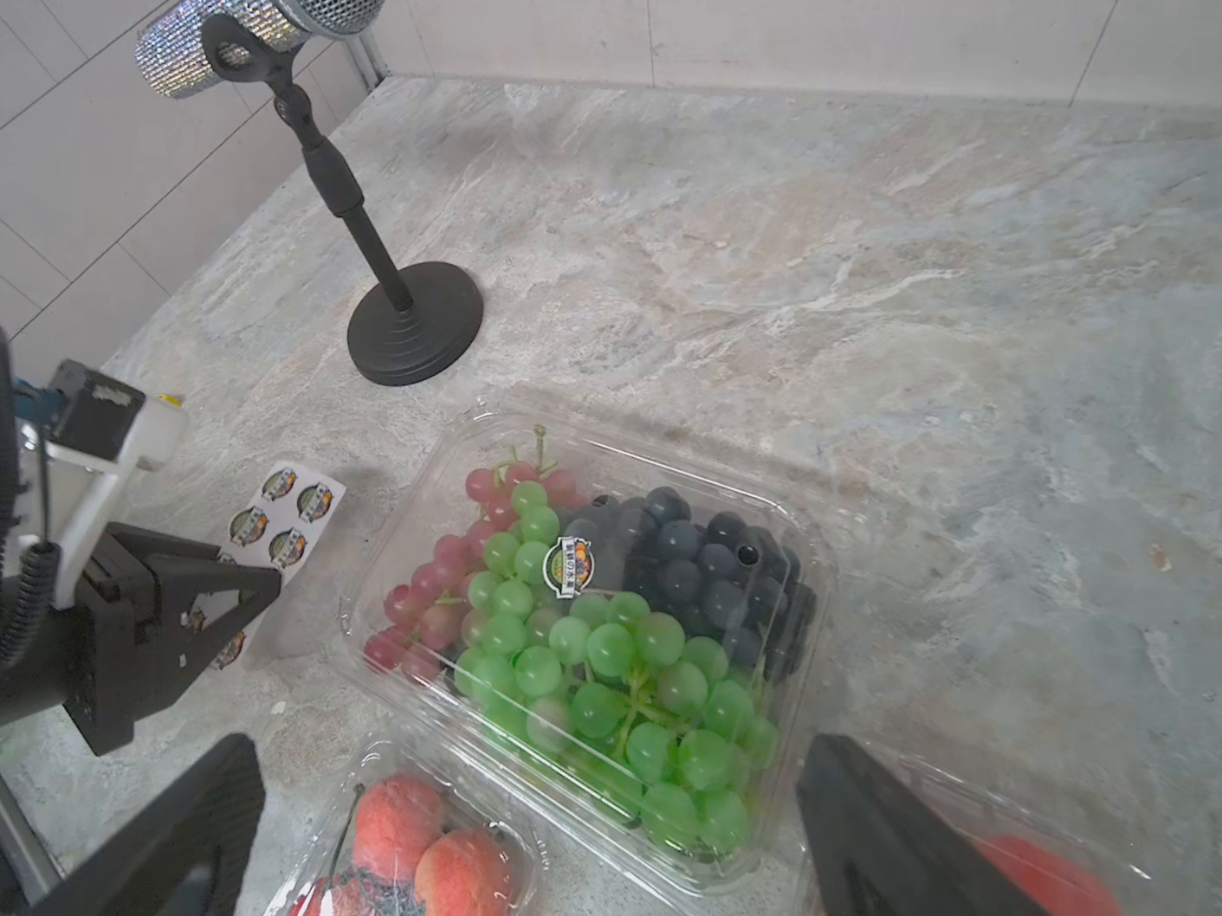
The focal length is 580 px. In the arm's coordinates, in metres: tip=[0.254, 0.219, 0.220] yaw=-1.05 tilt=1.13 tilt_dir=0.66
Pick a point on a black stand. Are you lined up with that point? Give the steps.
Black stand: at (418, 315)
Where the gripper would land if lowered vertically: (646, 838)
Error right in the picture ≈ -0.145 m
Error up in the picture ≈ 0.325 m
Picture right, in the arm's axes = (cos(yaw), sin(yaw)) = (cos(-1.05), sin(-1.05)) = (0.498, -0.867)
Picture up, in the arm's axes = (-sin(yaw), cos(yaw)) = (0.867, 0.498)
Move = error right × picture right + error up × picture up = -0.145 × (0.498, -0.867) + 0.325 × (0.867, 0.498) = (0.210, 0.288) m
Goal = tip + move = (0.254, 0.219) + (0.210, 0.288) = (0.464, 0.507) m
Distance to move = √(0.210² + 0.288²) = 0.356 m
Lined up (within 0.02 m)? 0.356 ≥ 0.02, so no
